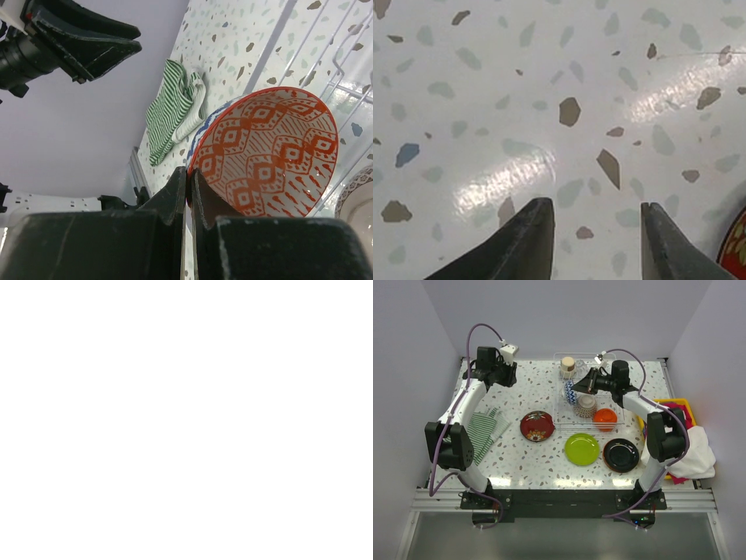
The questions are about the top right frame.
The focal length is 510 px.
Question: Compute the depth of the table seen at (524, 4) in camera coordinates.
Answer: 0.343 m.

Question: I want to know how far point (520, 30) is from the camera.
Answer: 0.343 m.

Question: How far away from the viewer does point (636, 58) sit?
Answer: 0.333 m.

